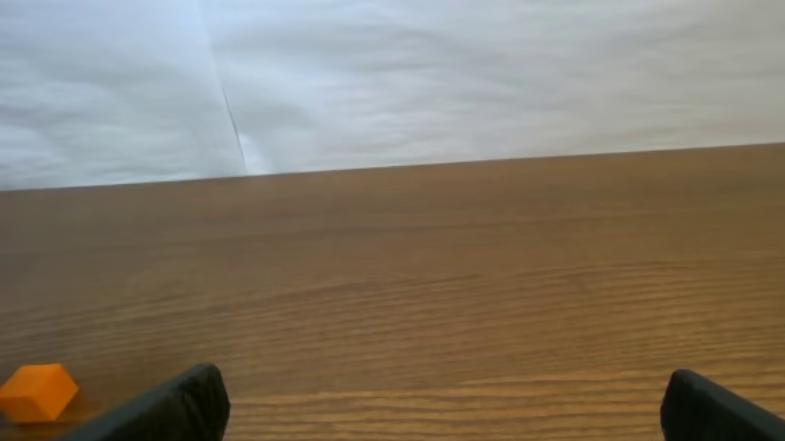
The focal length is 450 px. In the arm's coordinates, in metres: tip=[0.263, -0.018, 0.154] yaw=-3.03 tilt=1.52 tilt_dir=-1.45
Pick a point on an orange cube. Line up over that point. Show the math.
Orange cube: at (36, 393)
Where the gripper would land: below the picture
Gap right in the picture ≈ -0.270 m
Gap up in the picture ≈ 0.125 m
Picture right, in the arm's axes = (cos(yaw), sin(yaw)) = (cos(-3.03), sin(-3.03)) = (-0.994, -0.111)
Picture up, in the arm's axes = (-sin(yaw), cos(yaw)) = (0.111, -0.994)
Move = gap right × picture right + gap up × picture up = -0.270 × (-0.994, -0.111) + 0.125 × (0.111, -0.994) = (0.282, -0.094) m
Goal = tip + move = (0.263, -0.018) + (0.282, -0.094) = (0.545, -0.112) m
Distance to move = √(0.282² + (-0.094)²) = 0.297 m
Lined up before moving (within 0.02 m)? 0.297 ≥ 0.02, so no
